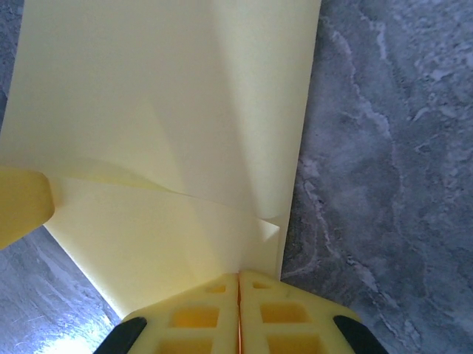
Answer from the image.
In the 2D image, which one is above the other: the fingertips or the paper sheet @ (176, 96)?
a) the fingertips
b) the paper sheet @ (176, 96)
b

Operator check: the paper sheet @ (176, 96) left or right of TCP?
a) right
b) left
b

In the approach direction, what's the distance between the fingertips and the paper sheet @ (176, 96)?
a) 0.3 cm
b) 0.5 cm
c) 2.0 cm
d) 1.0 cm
c

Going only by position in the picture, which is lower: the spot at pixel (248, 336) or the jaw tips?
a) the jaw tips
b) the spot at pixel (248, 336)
b

